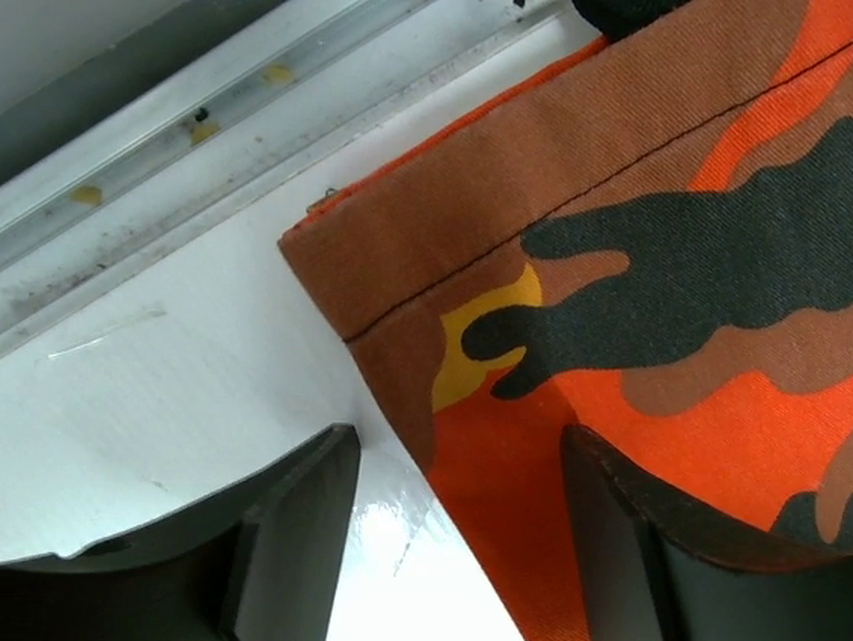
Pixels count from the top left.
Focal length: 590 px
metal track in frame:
yes
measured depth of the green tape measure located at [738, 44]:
no green tape measure visible
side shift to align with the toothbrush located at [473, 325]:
not found
